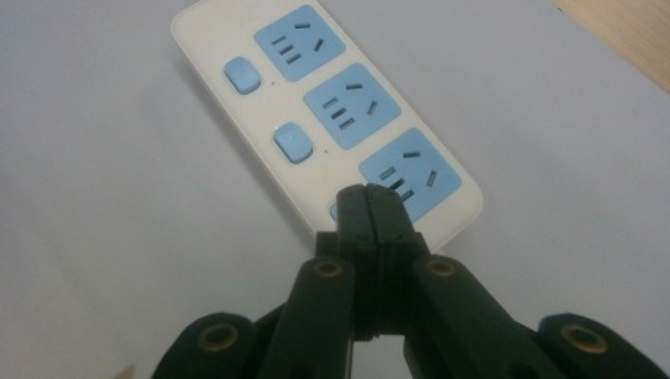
Could you work out the distance between point [38, 237] and the power strip located at [316, 103]? (Unit: mm) Answer in JSON.
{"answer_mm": 151}
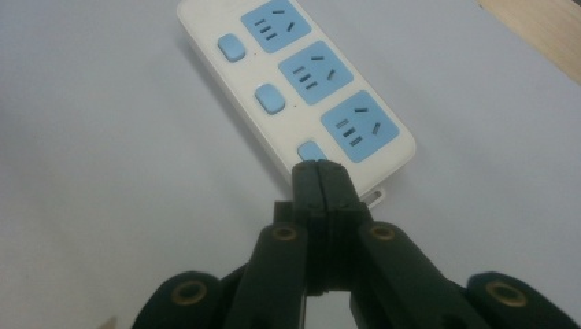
Could you work out the distance between point [66, 167] and the power strip located at [295, 89]? (Unit: mm) Answer in JSON.
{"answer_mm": 152}
